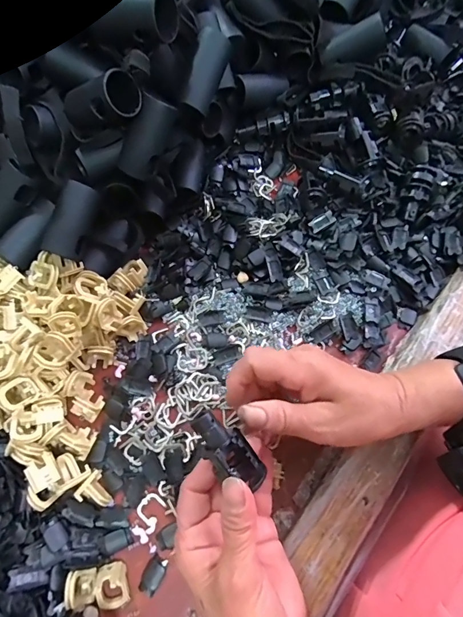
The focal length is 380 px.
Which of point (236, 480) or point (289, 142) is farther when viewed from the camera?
point (289, 142)

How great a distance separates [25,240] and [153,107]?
147mm

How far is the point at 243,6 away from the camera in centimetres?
34.1

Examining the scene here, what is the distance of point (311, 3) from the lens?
35.0 centimetres

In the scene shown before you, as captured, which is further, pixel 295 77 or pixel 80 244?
pixel 295 77

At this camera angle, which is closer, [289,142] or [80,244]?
[80,244]

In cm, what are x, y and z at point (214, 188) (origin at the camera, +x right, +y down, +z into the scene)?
(-1.7, -12.1, 38.0)

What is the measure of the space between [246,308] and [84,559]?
0.734 feet

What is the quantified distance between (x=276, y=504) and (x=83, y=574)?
145 millimetres

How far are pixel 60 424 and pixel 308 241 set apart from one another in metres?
0.266

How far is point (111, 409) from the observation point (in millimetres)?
308

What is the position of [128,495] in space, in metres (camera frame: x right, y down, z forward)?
(-0.079, 0.143, 0.287)

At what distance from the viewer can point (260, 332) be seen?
333 millimetres

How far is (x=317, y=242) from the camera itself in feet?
1.176

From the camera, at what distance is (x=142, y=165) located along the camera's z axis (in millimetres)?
300

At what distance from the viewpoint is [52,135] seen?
11.68 inches

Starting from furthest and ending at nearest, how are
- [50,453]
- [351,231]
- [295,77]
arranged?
[295,77] → [351,231] → [50,453]

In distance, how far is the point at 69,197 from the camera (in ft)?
0.995

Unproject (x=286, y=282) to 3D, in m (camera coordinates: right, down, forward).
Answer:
(0.050, -0.024, 0.347)

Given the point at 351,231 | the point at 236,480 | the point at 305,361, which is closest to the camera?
the point at 236,480

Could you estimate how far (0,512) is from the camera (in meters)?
0.258

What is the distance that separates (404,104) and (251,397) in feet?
1.099

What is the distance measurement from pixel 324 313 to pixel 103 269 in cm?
20.0
